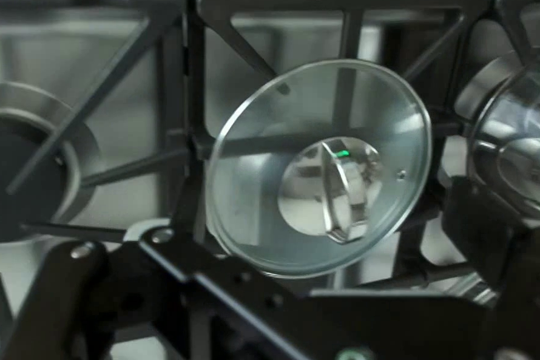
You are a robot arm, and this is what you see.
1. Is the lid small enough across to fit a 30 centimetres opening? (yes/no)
Yes
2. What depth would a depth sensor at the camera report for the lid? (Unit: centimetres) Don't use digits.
Thirty-two centimetres
